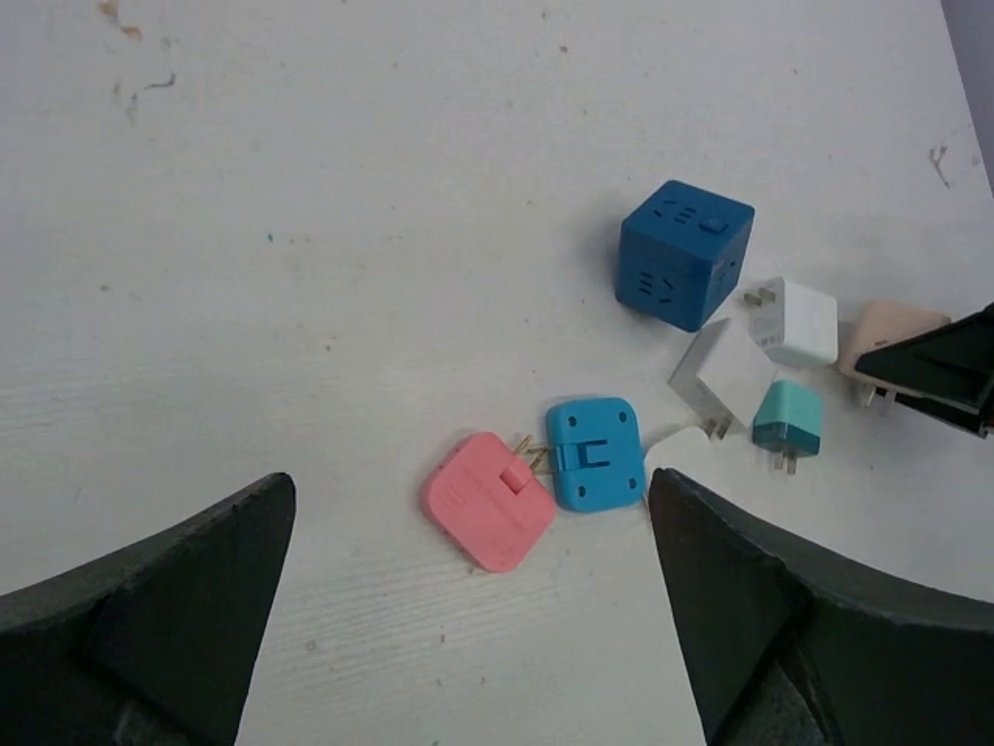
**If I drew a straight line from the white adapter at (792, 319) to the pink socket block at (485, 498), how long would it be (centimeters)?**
~25.8 centimeters

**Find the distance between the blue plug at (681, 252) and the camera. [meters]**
That's 0.335 meters.

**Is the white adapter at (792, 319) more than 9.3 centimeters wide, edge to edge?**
Nope.

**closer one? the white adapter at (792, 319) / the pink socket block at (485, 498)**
The pink socket block is in front.

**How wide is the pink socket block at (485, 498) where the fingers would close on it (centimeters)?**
Something like 6.6 centimeters.

